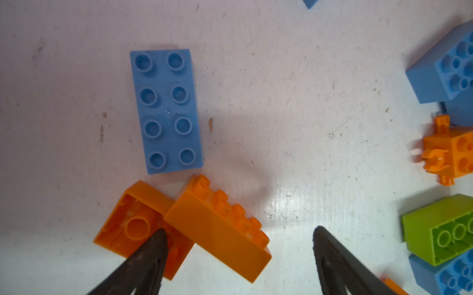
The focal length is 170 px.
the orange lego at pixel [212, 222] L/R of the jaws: Left
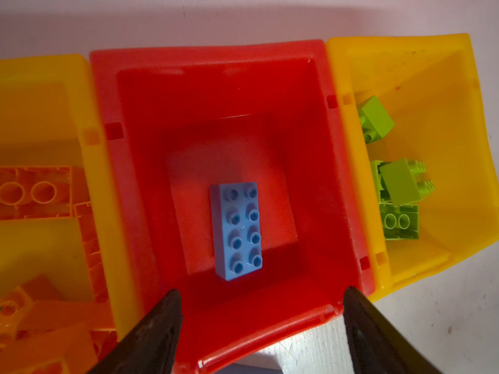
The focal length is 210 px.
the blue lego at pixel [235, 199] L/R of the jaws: Left
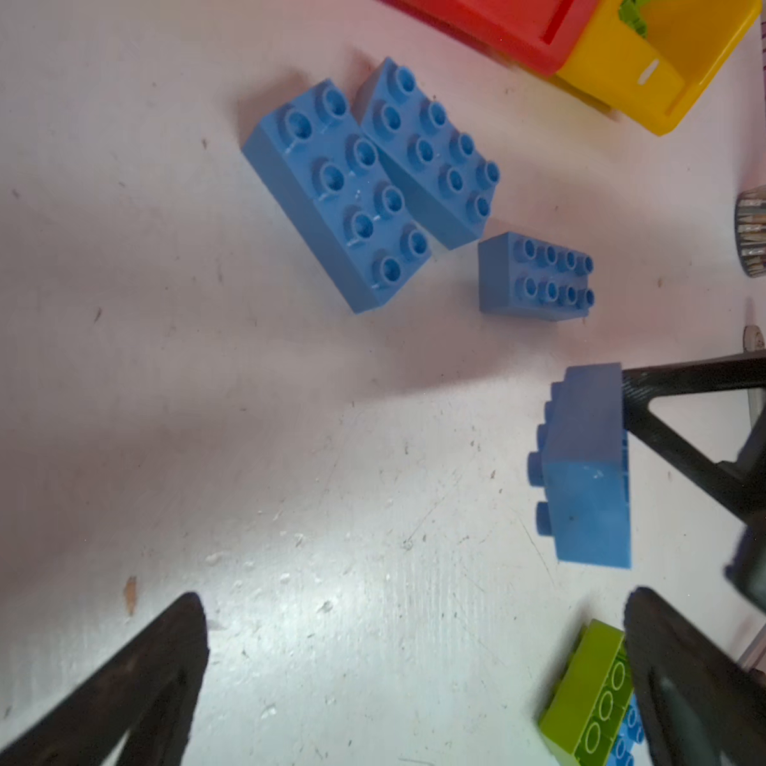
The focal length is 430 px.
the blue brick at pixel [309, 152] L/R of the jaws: Left
